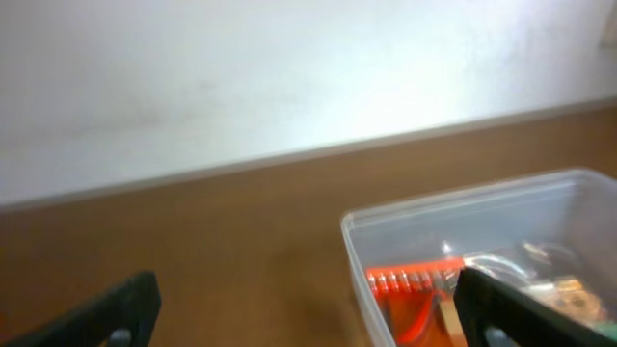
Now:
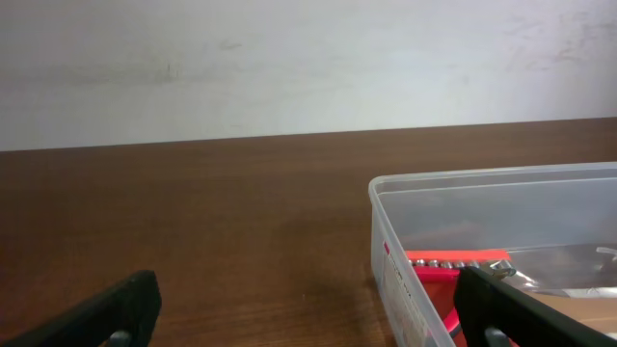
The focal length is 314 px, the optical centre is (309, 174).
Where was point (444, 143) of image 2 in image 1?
[413, 149]
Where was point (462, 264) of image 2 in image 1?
[427, 276]
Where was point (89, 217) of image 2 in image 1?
[99, 263]
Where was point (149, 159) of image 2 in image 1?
[144, 196]
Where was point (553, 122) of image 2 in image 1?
[511, 117]
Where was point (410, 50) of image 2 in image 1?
[374, 68]
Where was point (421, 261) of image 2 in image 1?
[393, 277]
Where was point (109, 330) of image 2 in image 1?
on the gripper
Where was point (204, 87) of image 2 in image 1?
[187, 122]
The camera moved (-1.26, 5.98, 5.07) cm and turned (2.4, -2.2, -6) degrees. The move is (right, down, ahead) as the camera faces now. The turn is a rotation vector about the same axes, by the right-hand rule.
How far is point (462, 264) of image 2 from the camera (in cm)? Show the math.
Match in image 1: (427, 276)
Lens distortion: small
With the camera's turn undone = (427, 276) rotated by (-2.4, 2.2, 6) degrees = (430, 305)
Parallax in y = 305 - 264 = 41 px
Pixels from centre = 305 - 174 = 131 px
Depth = (focal length * move down - pixels from centre * move ahead) / parallax = (314 * 5.98 - 131 * 5.07) / 41 = (1877.72 - 664.17) / 41 = 1213.55 / 41 = 29.6 cm
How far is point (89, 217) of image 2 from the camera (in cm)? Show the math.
Match in image 1: (99, 263)
Lens distortion: small
With the camera's turn undone = (99, 263) rotated by (-2.4, 2.2, 6) degrees = (105, 253)
Parallax in y = 253 - 217 = 36 px
Pixels from centre = 253 - 174 = 79 px
Depth = (focal length * move down - pixels from centre * move ahead) / parallax = (314 * 5.98 - 79 * 5.07) / 36 = (1877.72 - 400.53) / 36 = 1477.19 / 36 = 41.0 cm
